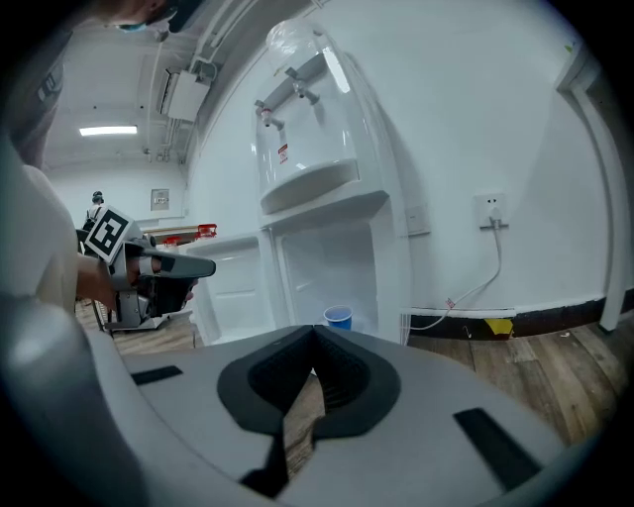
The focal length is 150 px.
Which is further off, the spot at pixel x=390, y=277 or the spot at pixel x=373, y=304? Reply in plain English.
The spot at pixel x=373, y=304, I'd say.
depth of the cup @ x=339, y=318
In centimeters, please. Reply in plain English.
Depth: 36.0cm.
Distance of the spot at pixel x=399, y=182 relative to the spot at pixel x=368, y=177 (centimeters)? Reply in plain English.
28.7cm
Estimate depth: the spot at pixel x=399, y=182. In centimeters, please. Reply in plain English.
38.4cm.
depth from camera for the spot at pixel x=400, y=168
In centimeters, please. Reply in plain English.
37.6cm from the camera.
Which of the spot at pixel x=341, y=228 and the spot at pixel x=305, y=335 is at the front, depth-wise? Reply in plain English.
Pretty sure it's the spot at pixel x=305, y=335.
